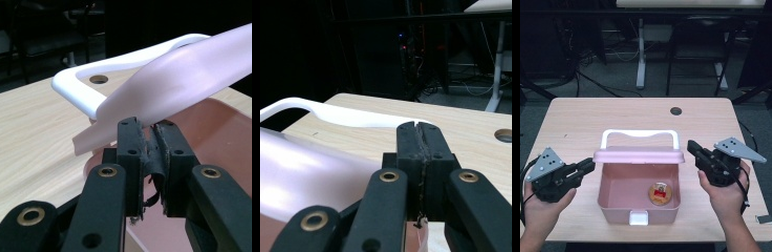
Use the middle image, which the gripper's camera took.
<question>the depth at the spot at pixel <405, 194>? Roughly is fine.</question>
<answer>6 cm</answer>
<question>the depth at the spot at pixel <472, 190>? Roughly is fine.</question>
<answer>6 cm</answer>
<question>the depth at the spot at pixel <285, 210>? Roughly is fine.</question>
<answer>9 cm</answer>
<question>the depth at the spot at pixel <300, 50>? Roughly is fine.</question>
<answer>132 cm</answer>
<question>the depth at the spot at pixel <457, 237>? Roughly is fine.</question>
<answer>7 cm</answer>
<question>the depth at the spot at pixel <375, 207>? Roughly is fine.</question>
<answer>6 cm</answer>
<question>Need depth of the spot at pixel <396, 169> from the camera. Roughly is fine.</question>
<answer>7 cm</answer>
